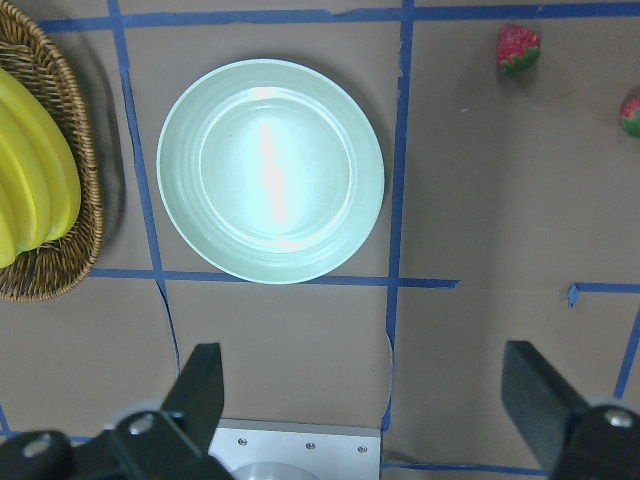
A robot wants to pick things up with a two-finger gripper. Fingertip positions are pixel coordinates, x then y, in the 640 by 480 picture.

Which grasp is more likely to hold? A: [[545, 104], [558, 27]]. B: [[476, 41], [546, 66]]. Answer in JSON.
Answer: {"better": "B", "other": "misses"}

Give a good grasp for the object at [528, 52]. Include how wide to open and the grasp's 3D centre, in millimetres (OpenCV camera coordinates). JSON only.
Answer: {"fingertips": [[505, 87], [522, 9]], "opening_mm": 56, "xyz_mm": [143, -146, 359]}

